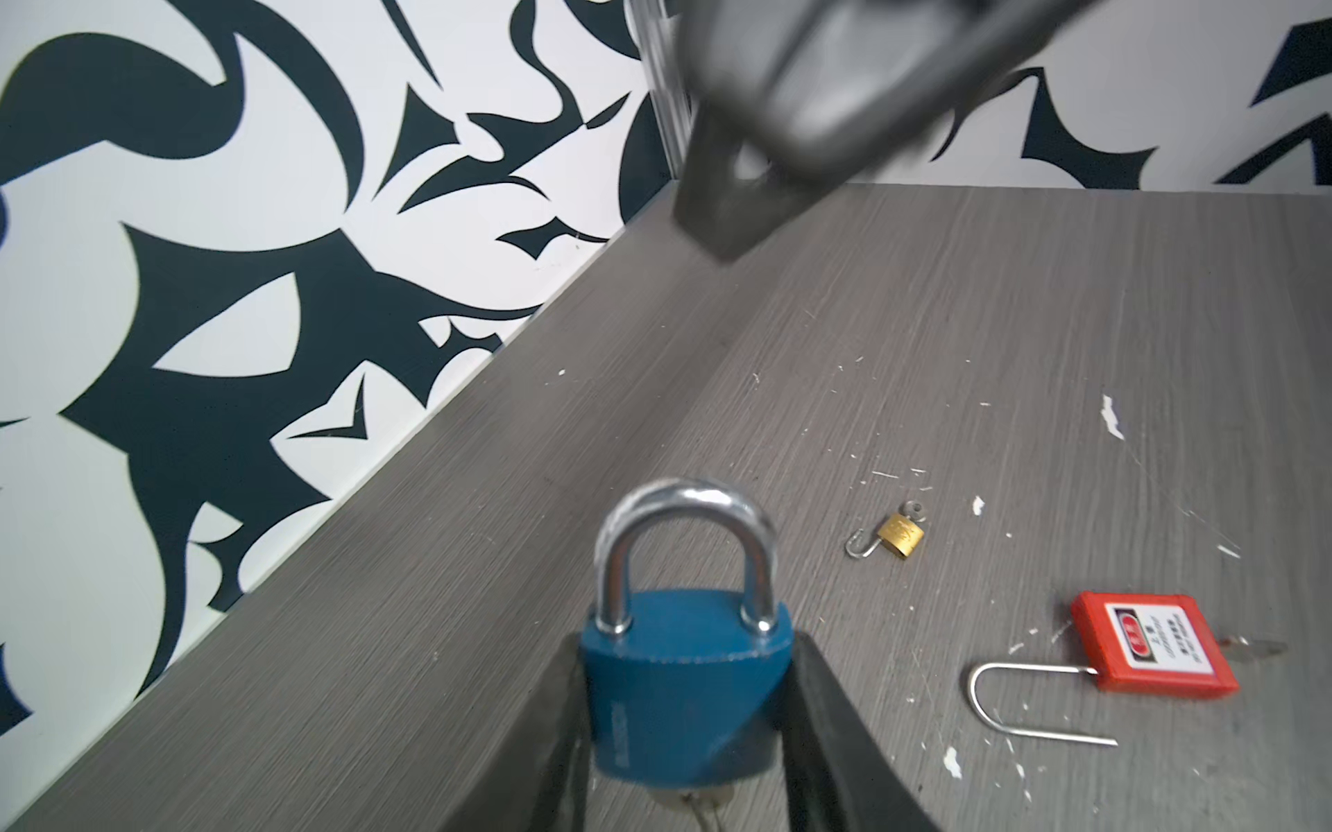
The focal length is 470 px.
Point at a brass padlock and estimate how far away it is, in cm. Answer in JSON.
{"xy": [899, 532], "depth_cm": 29.3}
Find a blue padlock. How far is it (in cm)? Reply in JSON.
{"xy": [687, 663], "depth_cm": 7.9}
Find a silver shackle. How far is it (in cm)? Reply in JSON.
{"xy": [659, 500], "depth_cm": 7.3}
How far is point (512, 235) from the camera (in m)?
0.589
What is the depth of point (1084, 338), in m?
0.359
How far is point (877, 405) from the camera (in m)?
0.370
